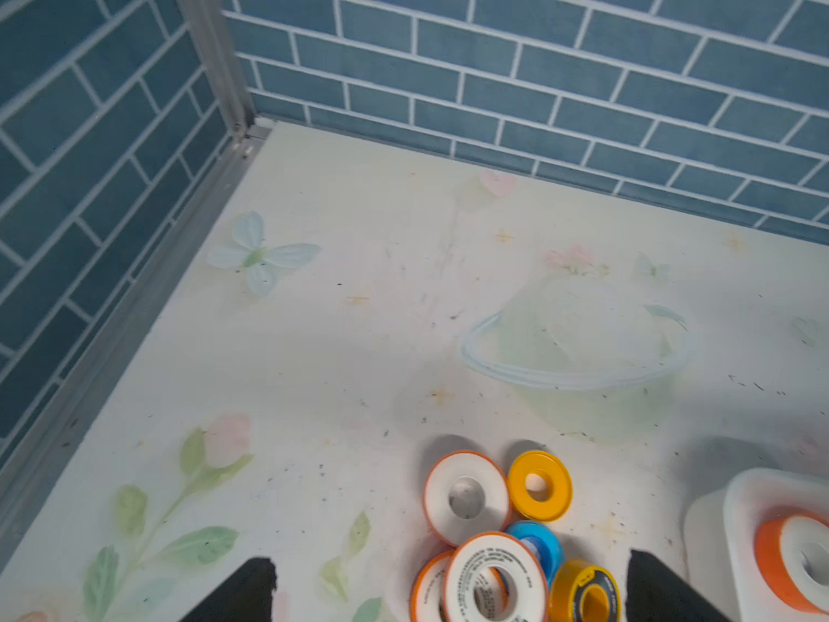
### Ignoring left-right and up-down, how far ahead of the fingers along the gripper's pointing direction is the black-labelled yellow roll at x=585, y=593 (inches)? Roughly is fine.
About 4 in.

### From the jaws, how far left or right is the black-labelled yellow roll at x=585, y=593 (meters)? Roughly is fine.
Close to 0.10 m to the right.

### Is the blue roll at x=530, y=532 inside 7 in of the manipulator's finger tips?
no

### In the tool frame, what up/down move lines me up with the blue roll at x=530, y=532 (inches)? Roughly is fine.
Move 7 in down.

